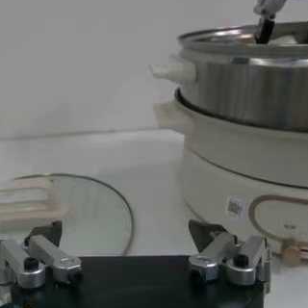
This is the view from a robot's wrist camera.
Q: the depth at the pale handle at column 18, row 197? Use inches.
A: Around 15.3 inches.
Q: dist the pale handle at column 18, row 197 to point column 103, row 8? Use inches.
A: Around 16.2 inches.
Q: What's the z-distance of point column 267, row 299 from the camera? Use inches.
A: Around 12.3 inches.
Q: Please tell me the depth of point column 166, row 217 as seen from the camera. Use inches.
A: Around 17.0 inches.
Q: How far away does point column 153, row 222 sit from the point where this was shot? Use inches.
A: Around 16.5 inches.
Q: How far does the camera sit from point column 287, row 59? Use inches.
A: Around 10.8 inches.
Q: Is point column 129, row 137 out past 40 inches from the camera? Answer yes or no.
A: No.
